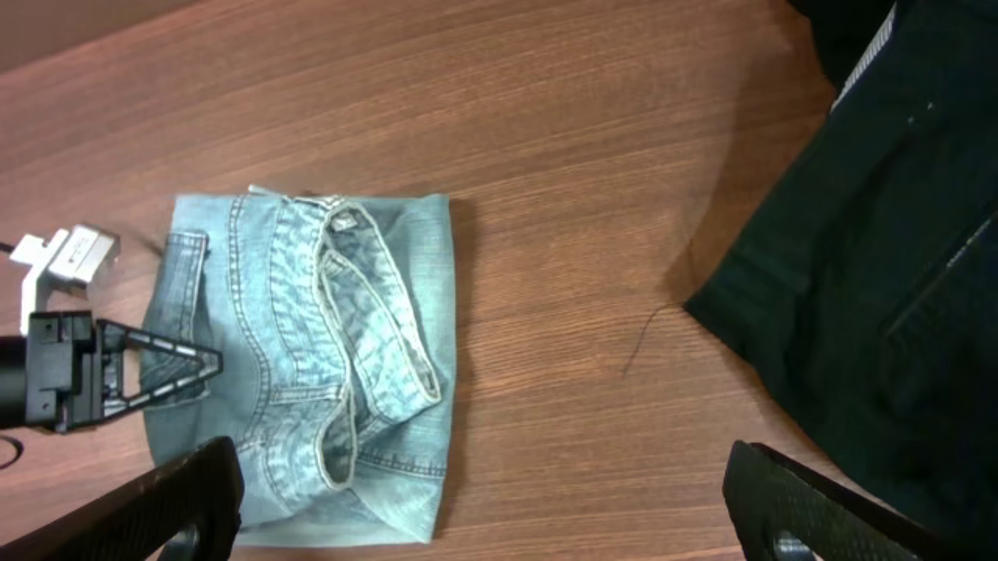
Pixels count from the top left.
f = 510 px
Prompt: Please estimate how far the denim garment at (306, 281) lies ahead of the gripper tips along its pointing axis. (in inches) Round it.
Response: 8 inches.

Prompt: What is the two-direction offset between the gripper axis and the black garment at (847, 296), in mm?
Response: 195 millimeters right and 53 millimeters down.

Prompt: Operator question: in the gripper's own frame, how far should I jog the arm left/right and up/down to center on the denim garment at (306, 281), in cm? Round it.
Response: 12 centimeters left and 6 centimeters down.

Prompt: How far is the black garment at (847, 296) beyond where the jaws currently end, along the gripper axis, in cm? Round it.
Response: 18 centimeters.

